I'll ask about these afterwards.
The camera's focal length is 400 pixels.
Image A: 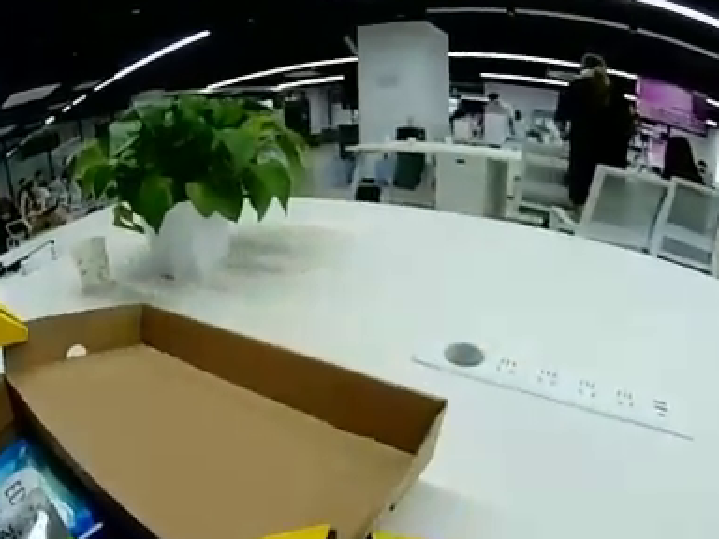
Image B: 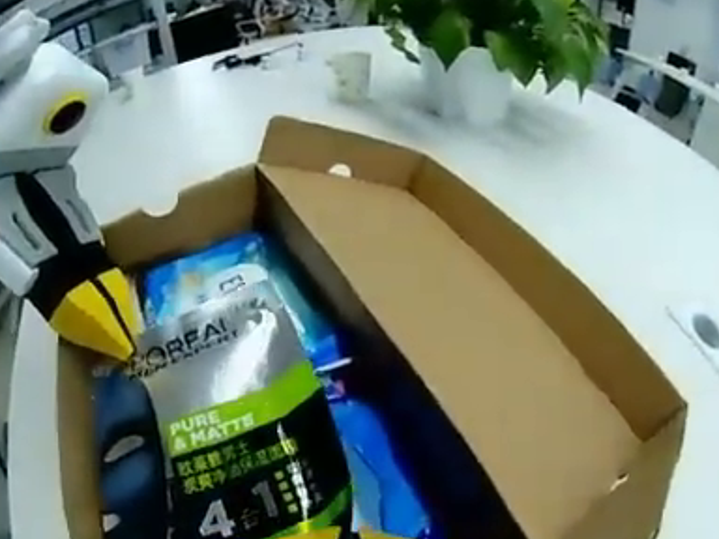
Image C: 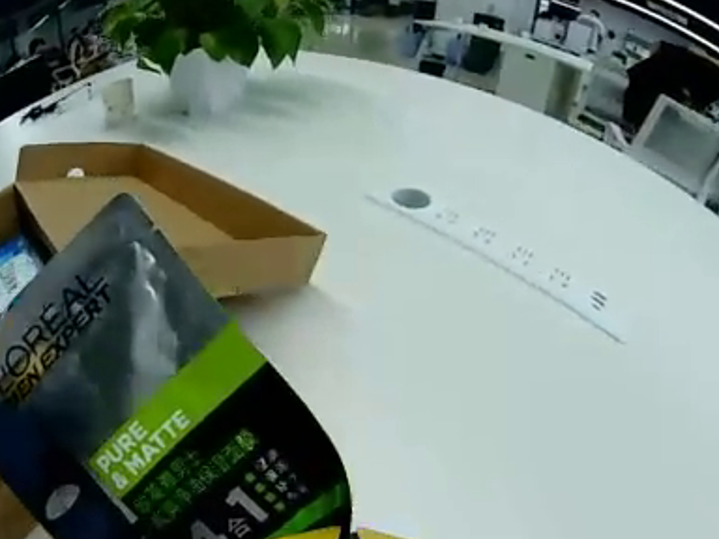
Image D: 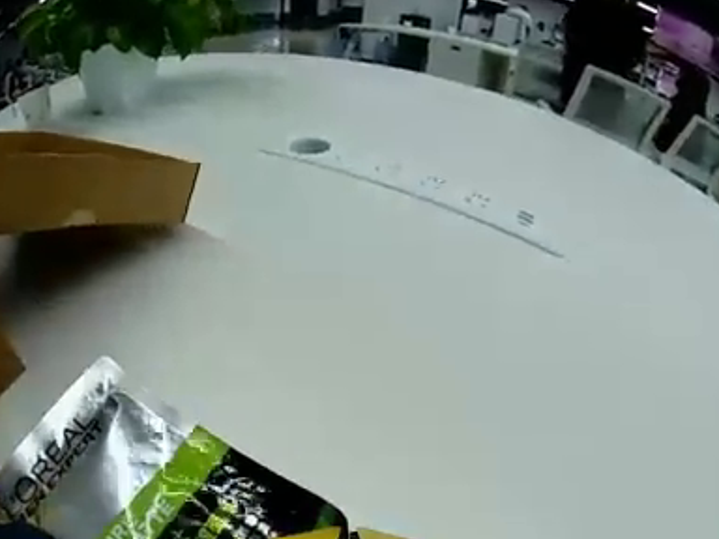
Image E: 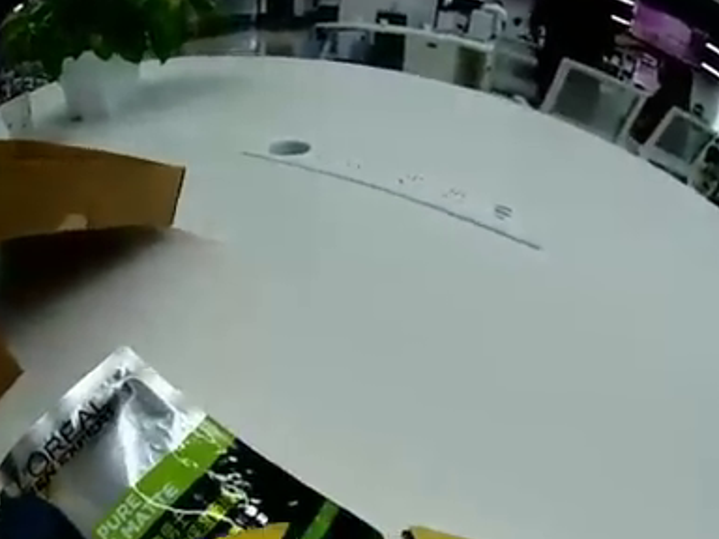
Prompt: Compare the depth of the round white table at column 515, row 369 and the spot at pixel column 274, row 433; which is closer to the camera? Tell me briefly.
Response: The spot at pixel column 274, row 433, I think.

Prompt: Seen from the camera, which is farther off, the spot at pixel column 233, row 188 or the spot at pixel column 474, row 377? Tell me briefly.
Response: Farther: the spot at pixel column 233, row 188

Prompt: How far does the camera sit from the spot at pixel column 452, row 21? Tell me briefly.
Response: Close to 177.2 inches.

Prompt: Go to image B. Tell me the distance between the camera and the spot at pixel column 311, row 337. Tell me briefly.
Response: Approximately 8.0 inches.

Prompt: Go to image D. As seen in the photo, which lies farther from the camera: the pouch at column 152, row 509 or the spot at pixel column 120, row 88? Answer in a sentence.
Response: That would be the spot at pixel column 120, row 88.

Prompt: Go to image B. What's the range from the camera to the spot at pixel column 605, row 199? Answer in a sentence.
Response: It's roughly 16.3 inches from the lens.

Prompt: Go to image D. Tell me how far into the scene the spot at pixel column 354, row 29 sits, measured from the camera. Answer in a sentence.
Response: The depth is 129.8 inches.

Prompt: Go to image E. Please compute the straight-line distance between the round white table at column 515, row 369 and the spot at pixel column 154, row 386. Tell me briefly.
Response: Around 7.1 inches, point to point.

